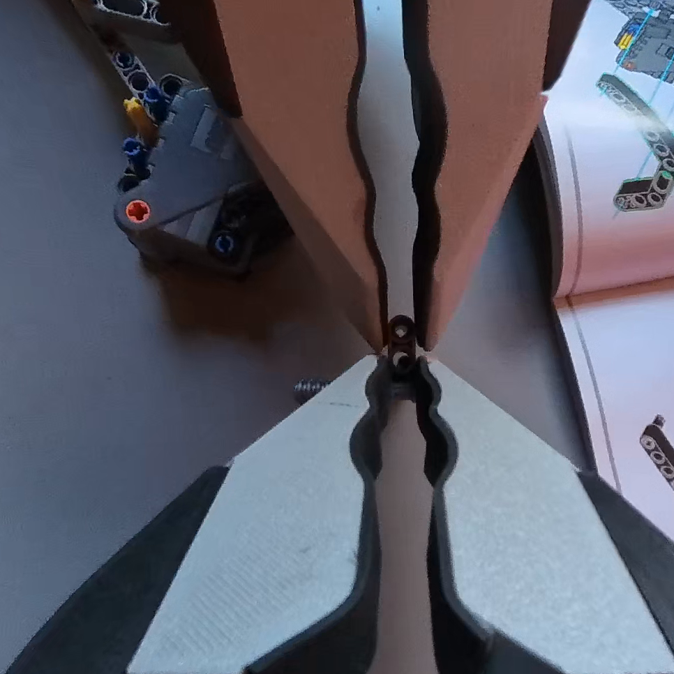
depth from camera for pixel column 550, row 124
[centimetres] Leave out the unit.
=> 16.4
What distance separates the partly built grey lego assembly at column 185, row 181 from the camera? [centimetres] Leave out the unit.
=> 16.9
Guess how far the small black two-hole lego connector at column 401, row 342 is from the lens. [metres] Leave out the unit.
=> 0.150
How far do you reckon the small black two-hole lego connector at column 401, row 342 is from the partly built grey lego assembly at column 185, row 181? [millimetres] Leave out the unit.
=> 75
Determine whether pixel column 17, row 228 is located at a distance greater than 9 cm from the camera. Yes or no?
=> Yes.
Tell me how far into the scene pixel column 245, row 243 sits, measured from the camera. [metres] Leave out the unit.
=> 0.174
